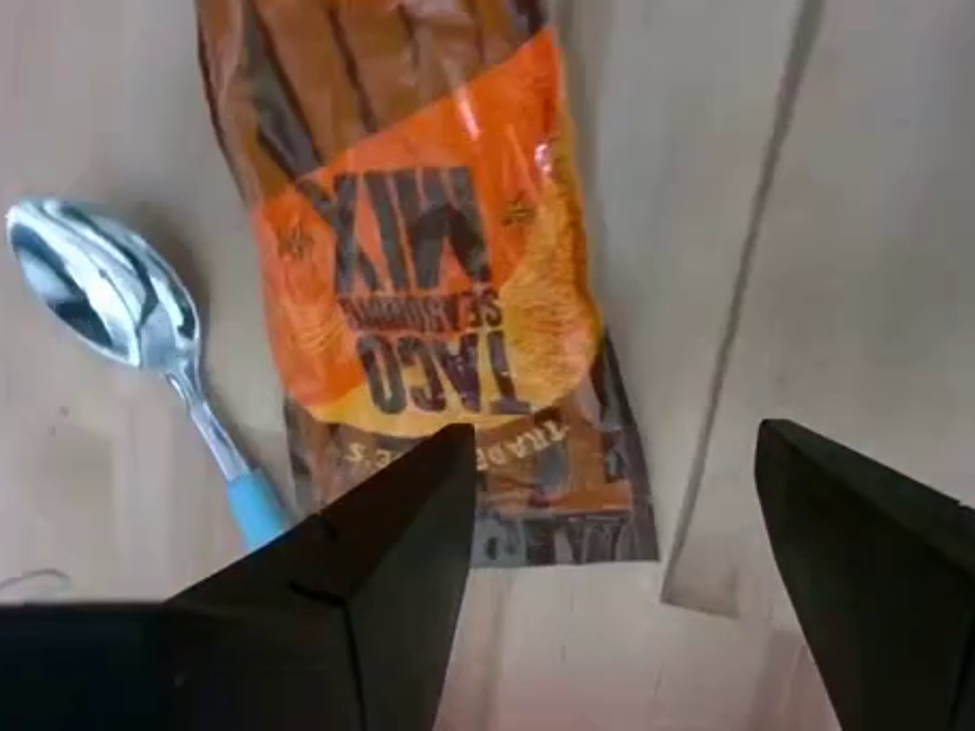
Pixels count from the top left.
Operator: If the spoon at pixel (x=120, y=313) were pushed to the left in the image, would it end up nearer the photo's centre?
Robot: no
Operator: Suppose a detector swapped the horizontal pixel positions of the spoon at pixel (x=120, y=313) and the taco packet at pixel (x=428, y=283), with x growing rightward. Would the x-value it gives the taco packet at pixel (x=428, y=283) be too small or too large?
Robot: too small
